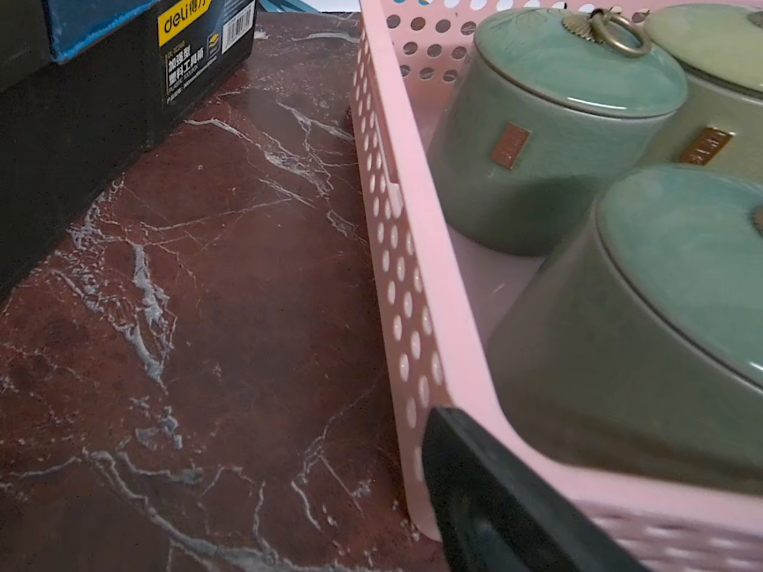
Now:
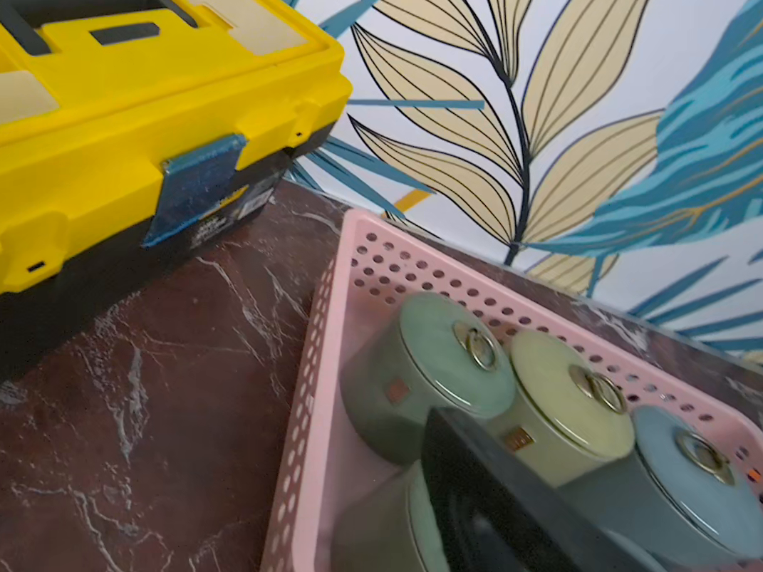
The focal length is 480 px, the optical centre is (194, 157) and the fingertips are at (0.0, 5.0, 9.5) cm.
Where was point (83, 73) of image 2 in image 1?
out of view
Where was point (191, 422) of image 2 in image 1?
[239, 306]
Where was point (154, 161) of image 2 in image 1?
out of view
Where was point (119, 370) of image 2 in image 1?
[119, 278]
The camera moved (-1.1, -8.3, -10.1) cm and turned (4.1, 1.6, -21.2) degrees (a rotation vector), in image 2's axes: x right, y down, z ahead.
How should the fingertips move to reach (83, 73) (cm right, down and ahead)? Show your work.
Match in image 1: out of view, so can't triangulate
Estimated depth ≈ 23.4 cm
Right of the camera ≈ -5.4 cm
Down from the camera ≈ -3.8 cm
Offset = (right, down, depth) − fingertips = (-5.4, -3.8, 23.4) − (0.0, 5.0, 9.5) = (-5.4, -8.8, 13.9) cm
Between the fingers? no
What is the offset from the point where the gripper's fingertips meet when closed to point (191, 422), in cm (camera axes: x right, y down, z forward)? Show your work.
Match in image 1: (239, 306)
Lens distortion: small, but non-square pixels can throw off triangulation
Estimated depth ≈ 31.5 cm
Right of the camera ≈ -0.2 cm
Down from the camera ≈ 16.4 cm
Offset = (right, down, depth) − fingertips = (-0.2, 16.4, 31.5) − (0.0, 5.0, 9.5) = (-0.2, 11.4, 22.0) cm
Between the fingers? no
